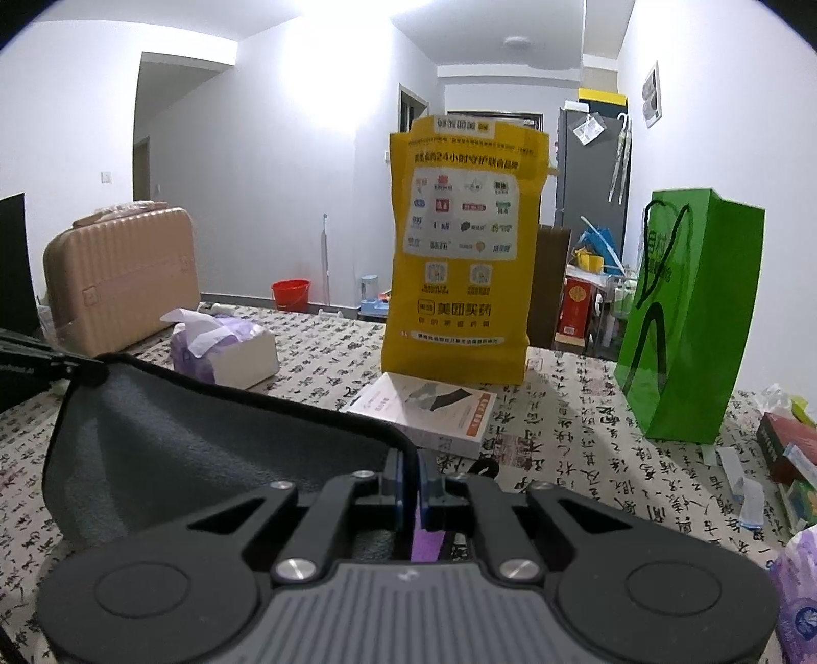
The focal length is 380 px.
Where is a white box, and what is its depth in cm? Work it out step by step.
Location: (447, 418)
Endpoints: (355, 397), (487, 426)
Apparent size = sqrt((487 - 355)^2 + (426 - 397)^2) = 135 px
Actual size ≈ 13.4 cm
Distance from the camera = focal length * actual size / apparent size = 380 * 13.4 / 135 = 37.7 cm
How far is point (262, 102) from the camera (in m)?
2.463
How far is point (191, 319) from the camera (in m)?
0.397
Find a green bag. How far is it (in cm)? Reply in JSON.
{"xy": [690, 316], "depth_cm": 29.1}
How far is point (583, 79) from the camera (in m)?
2.434
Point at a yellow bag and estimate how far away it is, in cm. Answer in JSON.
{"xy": [466, 178], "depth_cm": 33.4}
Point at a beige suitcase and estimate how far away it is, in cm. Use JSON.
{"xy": [120, 273], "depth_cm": 48.7}
